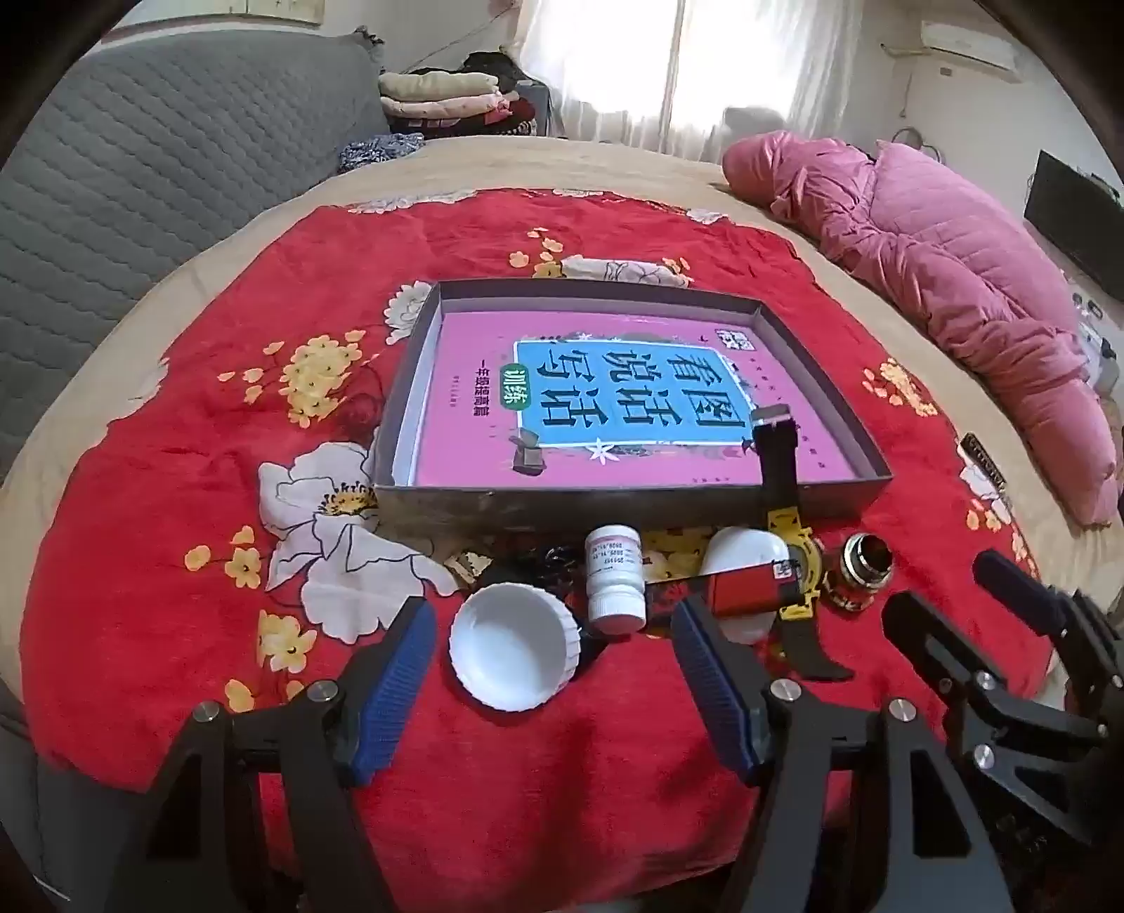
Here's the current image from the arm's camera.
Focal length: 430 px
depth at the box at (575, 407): 27cm.
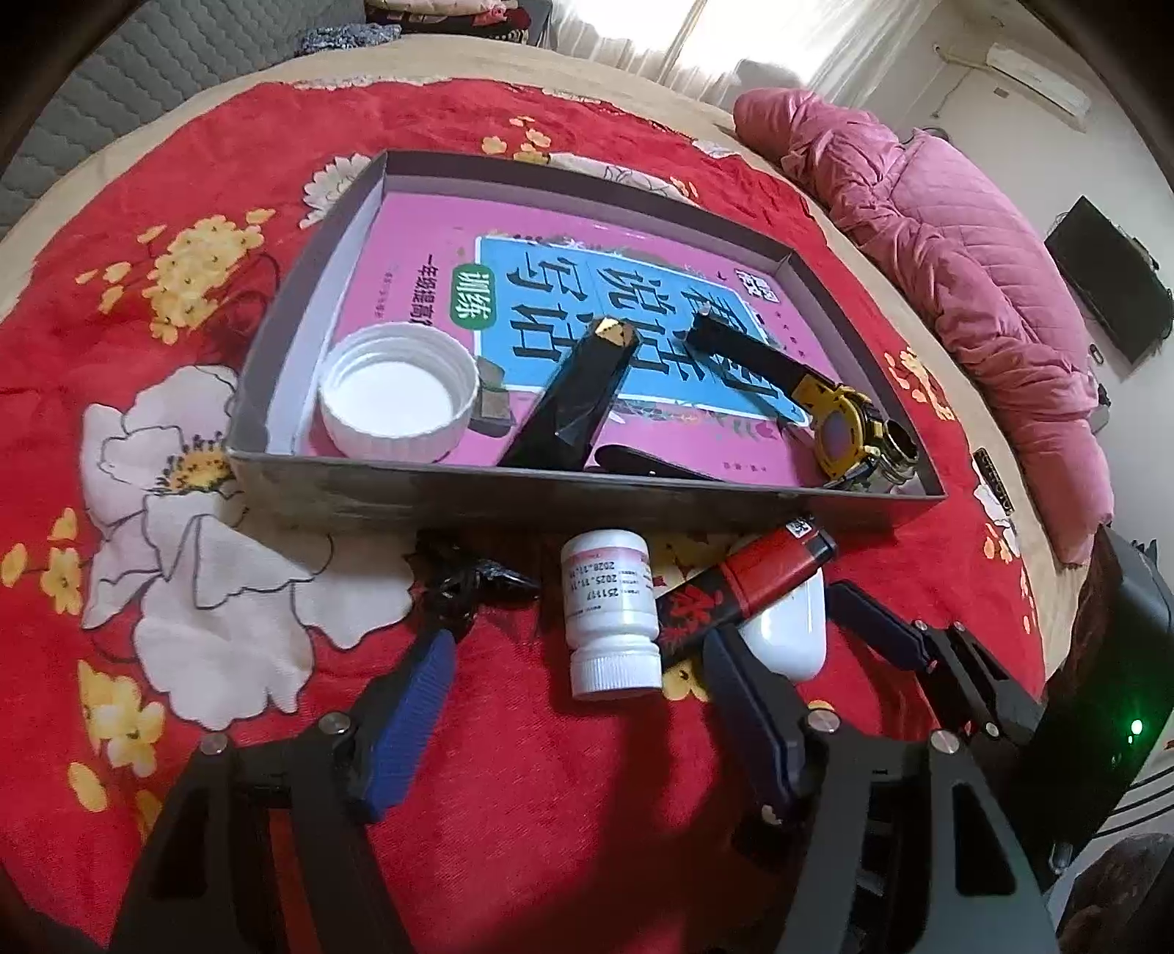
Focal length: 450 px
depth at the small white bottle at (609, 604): 12cm.
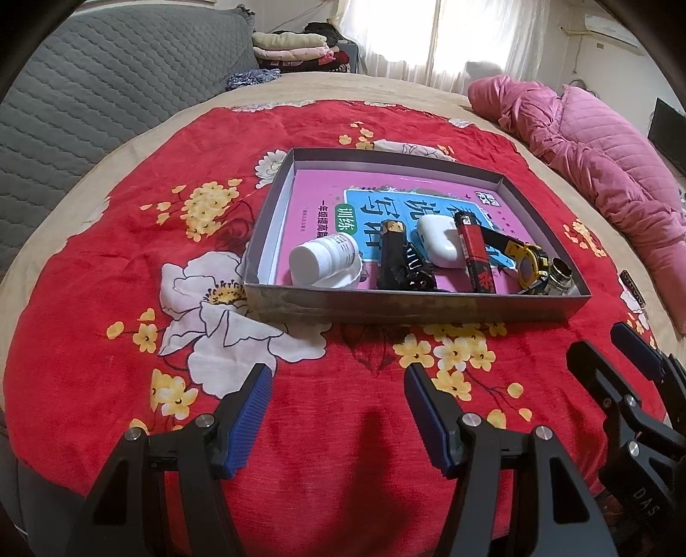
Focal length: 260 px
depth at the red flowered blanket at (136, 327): 16cm.
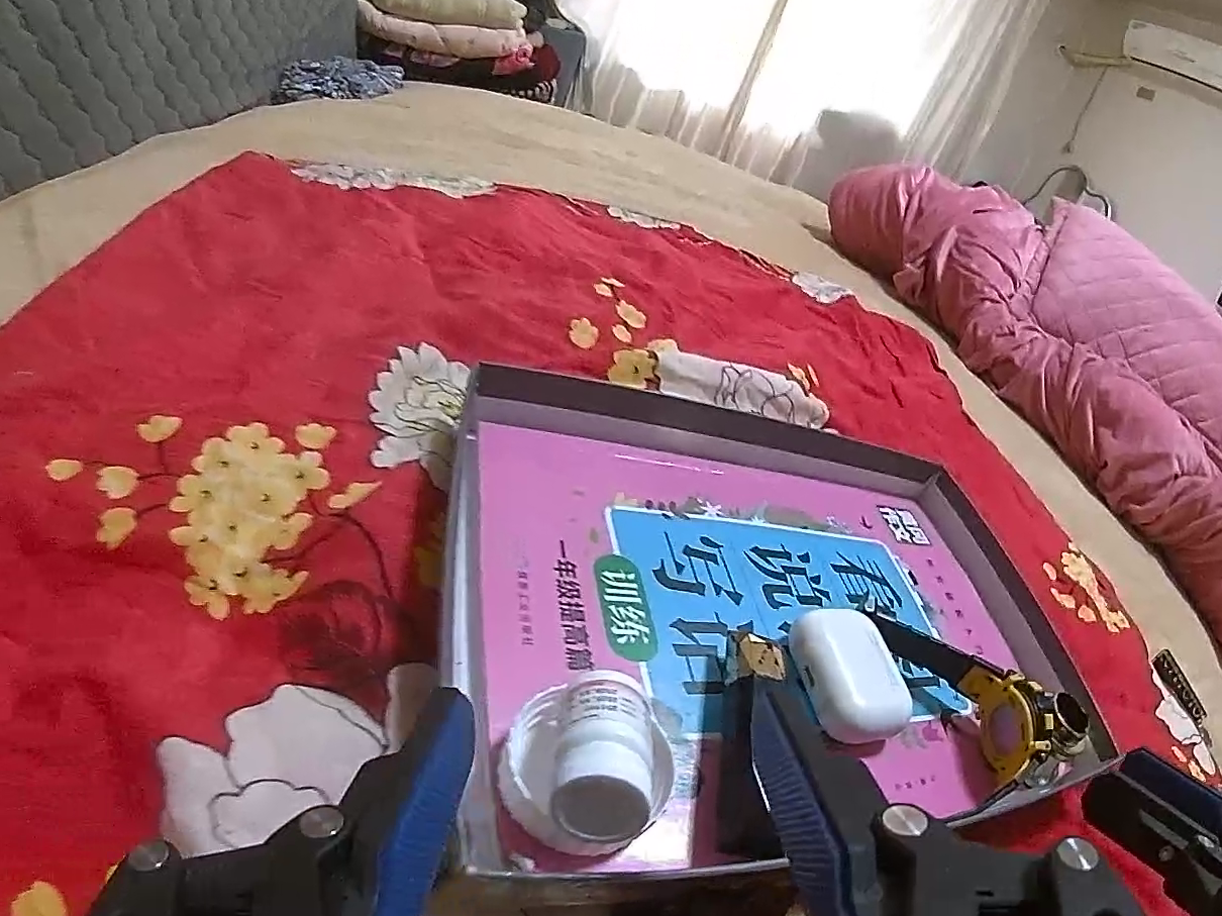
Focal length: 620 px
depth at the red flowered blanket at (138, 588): 17cm.
